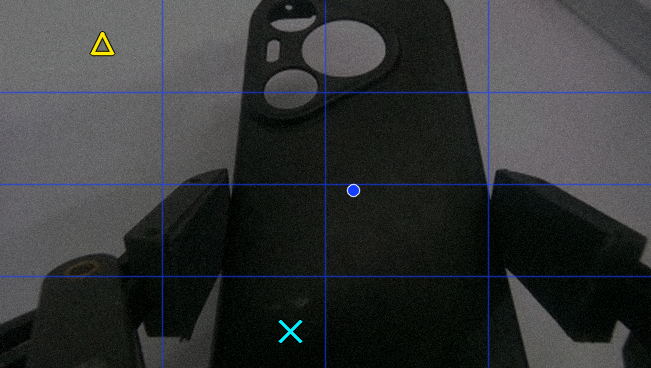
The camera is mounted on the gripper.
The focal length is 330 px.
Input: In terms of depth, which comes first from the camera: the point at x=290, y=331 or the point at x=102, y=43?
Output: point at x=290, y=331
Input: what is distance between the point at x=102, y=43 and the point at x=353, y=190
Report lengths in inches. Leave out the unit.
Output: 5.8
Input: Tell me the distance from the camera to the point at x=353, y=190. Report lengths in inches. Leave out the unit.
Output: 3.7
